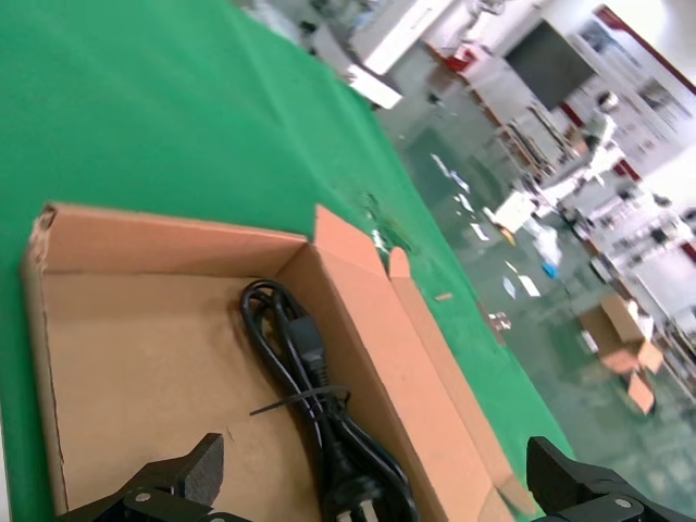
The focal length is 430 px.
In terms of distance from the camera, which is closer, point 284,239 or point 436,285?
point 284,239

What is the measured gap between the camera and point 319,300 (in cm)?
32.2

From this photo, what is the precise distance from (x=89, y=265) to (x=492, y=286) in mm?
2953

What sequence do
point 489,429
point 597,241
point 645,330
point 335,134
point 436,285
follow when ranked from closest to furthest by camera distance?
point 489,429 → point 436,285 → point 335,134 → point 645,330 → point 597,241

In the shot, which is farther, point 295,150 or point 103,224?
point 295,150

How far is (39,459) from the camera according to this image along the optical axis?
0.185m

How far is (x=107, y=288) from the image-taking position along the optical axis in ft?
0.816

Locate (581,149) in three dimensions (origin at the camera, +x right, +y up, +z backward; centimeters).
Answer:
(274.3, 136.0, -502.1)

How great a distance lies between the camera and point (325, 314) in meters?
0.317

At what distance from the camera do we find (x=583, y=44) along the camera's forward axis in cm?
544.8

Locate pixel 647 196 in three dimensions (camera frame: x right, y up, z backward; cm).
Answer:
(361.9, 82.5, -513.2)

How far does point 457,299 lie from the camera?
590 mm

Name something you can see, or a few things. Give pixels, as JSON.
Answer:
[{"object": "cable", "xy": [317, 418]}]

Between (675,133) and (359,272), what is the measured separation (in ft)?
20.122

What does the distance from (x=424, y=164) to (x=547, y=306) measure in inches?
61.52

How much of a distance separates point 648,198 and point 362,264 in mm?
5985

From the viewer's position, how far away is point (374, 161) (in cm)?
67.7

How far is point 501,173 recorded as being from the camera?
206.56 inches
